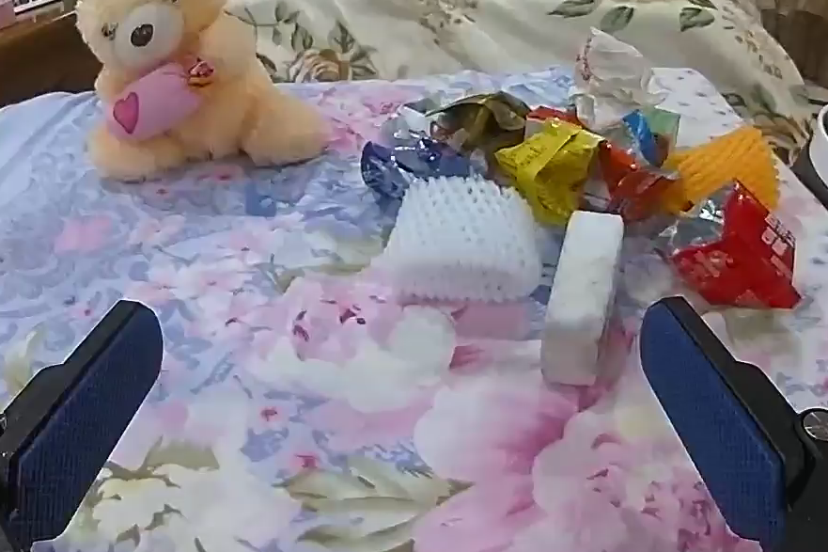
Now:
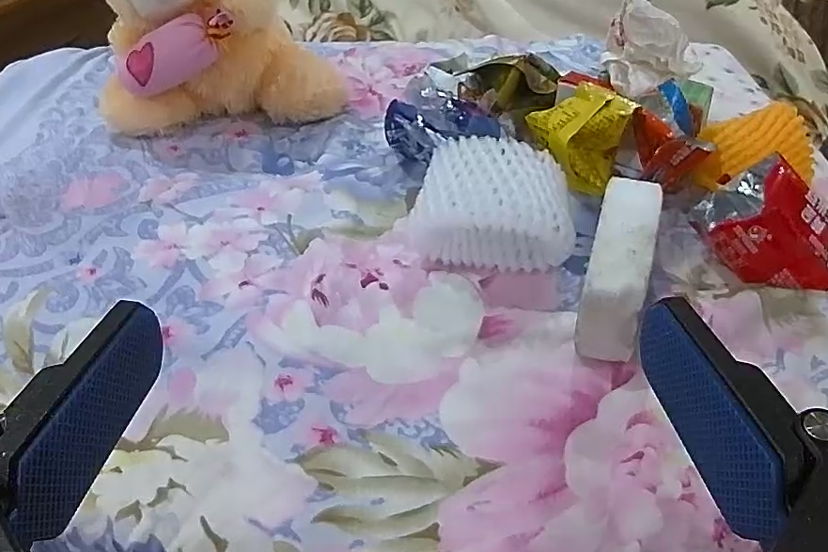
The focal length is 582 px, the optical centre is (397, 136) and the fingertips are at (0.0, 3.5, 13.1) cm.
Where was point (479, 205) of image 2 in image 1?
[448, 242]
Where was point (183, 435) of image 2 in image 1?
[177, 464]
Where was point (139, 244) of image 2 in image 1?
[131, 285]
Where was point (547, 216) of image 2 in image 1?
[513, 250]
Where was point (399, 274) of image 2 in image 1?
[376, 308]
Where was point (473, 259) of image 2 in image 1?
[445, 292]
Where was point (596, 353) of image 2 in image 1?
[562, 378]
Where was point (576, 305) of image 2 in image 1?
[541, 334]
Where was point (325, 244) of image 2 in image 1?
[306, 281]
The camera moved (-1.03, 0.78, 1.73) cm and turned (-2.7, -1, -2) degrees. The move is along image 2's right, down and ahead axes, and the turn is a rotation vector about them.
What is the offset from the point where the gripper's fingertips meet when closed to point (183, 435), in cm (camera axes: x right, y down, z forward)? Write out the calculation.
Match in image 1: (177, 464)
Lens distortion: too large to triangulate
Estimated depth: about 21.1 cm
Right of the camera: about -9.0 cm
Down from the camera: about 12.6 cm
Offset = (right, down, depth) - fingertips = (-9.0, 12.6, 21.1) - (0.0, 3.5, 13.1) = (-9.0, 9.1, 8.0) cm
Between the fingers? no
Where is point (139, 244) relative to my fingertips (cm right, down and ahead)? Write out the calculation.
Match in image 1: (131, 285)
Lens distortion: too large to triangulate
Estimated depth: about 32.3 cm
Right of the camera: about -15.6 cm
Down from the camera: about 6.5 cm
Offset = (right, down, depth) - fingertips = (-15.6, 6.5, 32.3) - (0.0, 3.5, 13.1) = (-15.6, 3.0, 19.2) cm
Between the fingers? no
